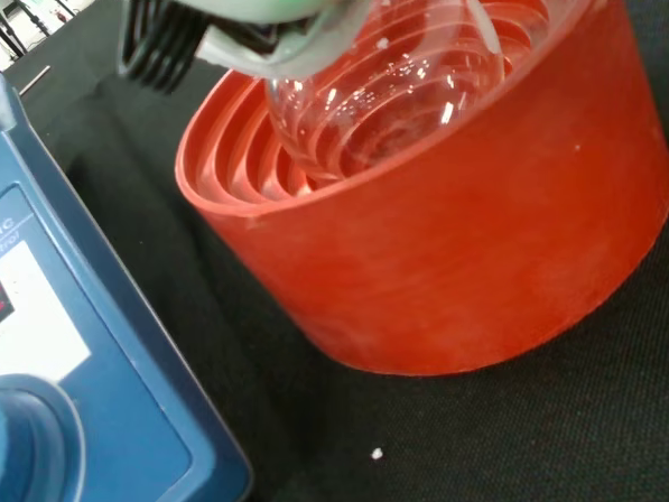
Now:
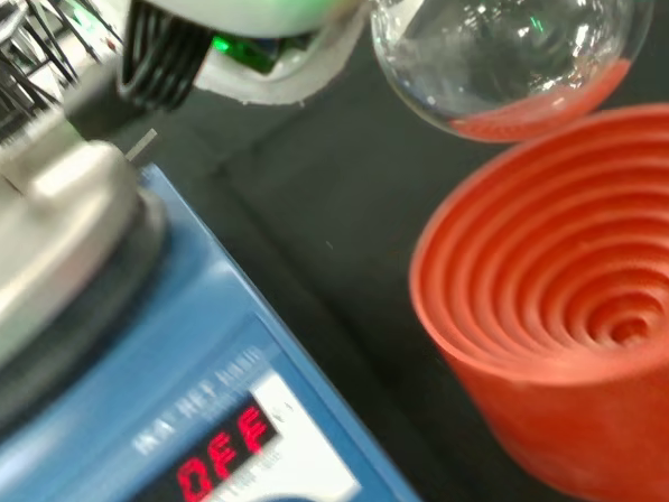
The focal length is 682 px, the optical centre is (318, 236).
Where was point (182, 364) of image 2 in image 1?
out of view
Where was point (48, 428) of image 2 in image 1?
out of view
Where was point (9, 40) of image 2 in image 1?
out of view
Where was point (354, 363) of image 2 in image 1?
[182, 260]
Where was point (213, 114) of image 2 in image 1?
[105, 44]
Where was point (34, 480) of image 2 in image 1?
out of view
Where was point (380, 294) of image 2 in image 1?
hidden
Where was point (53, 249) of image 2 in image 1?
out of view
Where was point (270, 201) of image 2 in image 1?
[139, 116]
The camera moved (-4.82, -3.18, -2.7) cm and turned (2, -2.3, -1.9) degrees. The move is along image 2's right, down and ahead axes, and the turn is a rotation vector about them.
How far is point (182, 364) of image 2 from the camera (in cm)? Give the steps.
Match in image 1: out of view, so can't triangulate
Depth by eye ≈ 19.7 cm
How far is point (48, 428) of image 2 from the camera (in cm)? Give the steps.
Match in image 1: out of view, so can't triangulate
Depth by eye ≈ 20.5 cm
